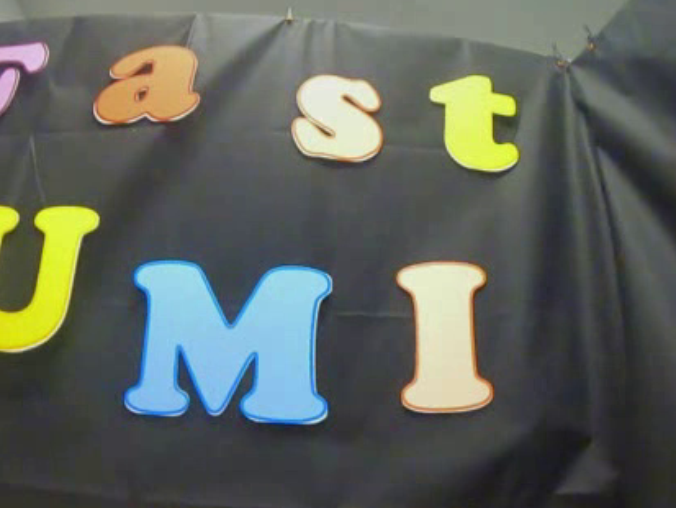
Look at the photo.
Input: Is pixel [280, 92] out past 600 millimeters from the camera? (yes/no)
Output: yes
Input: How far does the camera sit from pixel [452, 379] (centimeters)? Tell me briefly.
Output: Pixel [452, 379] appears at a camera distance of 87.2 centimeters.
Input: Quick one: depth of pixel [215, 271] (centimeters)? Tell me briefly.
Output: Pixel [215, 271] has a depth from the camera of 89.4 centimeters.
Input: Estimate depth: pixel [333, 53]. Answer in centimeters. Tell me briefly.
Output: The distance from the camera to pixel [333, 53] is 111.6 centimeters.
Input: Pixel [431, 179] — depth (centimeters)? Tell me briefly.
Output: From the lens, pixel [431, 179] is about 101.3 centimeters away.
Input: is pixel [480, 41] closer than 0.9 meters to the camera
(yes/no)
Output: no
